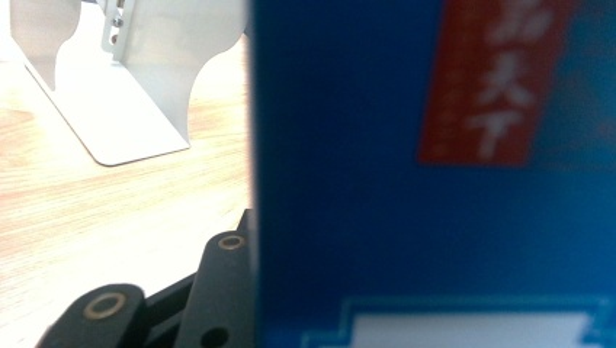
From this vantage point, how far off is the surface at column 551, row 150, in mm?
approx. 43 mm
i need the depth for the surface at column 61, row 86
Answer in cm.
approx. 28.1 cm
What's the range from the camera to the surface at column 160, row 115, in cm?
approx. 32.4 cm
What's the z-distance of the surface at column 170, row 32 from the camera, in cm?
approx. 29.2 cm
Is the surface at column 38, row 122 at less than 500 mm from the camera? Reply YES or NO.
YES
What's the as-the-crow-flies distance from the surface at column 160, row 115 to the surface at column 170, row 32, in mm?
approx. 82 mm
